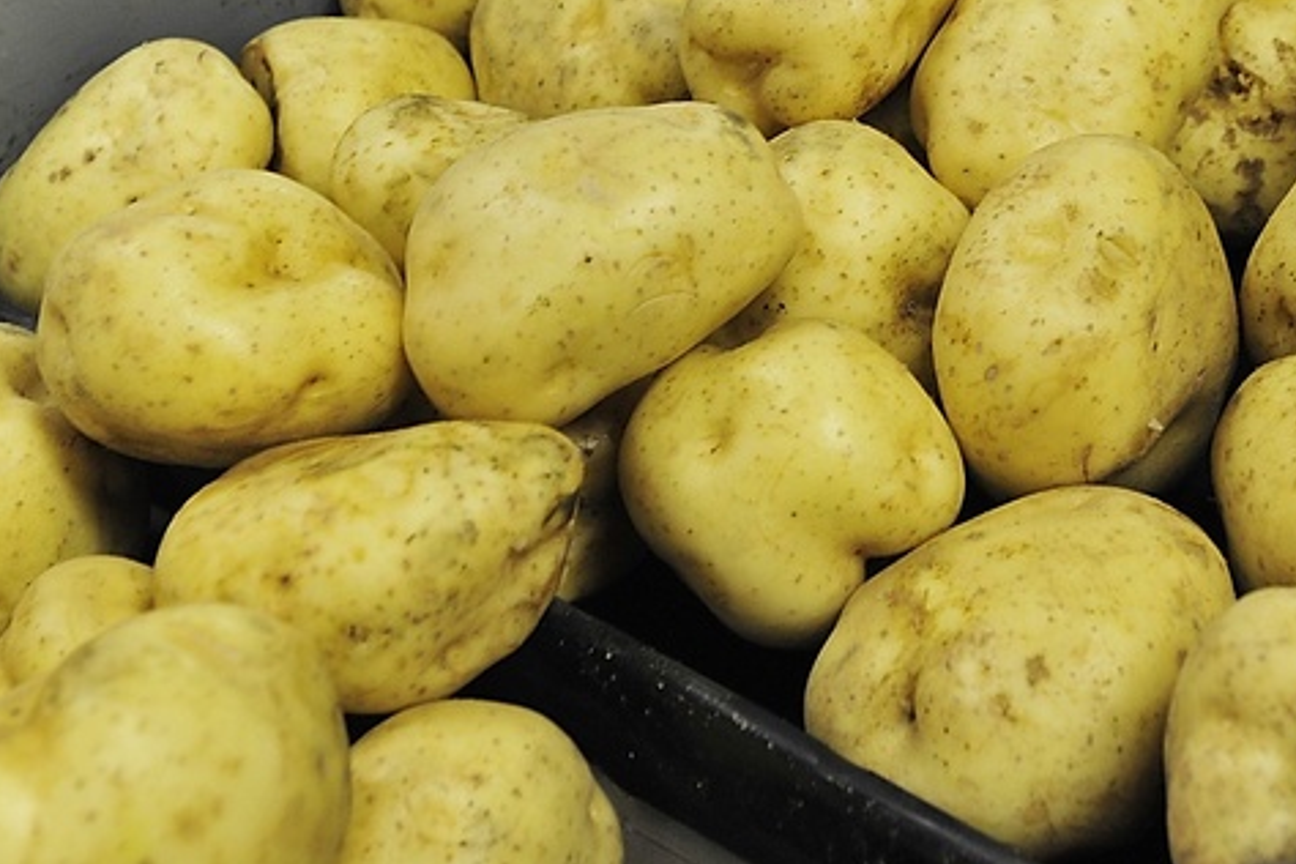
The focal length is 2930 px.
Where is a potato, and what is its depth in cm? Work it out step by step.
Position in the image: (1023, 663)
Opposite edges: (854, 761), (1215, 553)
Span in pixels = √((1215 - 854)² + (761 - 553)²) = 417 px
Physical span ≈ 9.2 cm
Depth = focal length · physical span / span in pixels = 2930 · 9.2 / 417 = 64.6 cm
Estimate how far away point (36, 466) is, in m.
0.702
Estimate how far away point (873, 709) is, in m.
0.656
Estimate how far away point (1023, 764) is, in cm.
63.4
